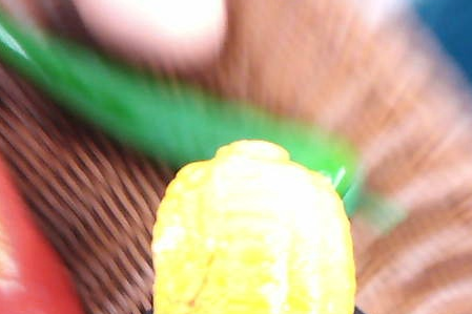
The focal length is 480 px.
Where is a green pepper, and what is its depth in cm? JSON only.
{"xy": [173, 122], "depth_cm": 17.5}
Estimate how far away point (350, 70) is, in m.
0.174
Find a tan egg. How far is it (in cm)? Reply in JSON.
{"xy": [150, 4], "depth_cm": 17.1}
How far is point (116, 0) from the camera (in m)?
0.171
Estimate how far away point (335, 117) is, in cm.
17.7
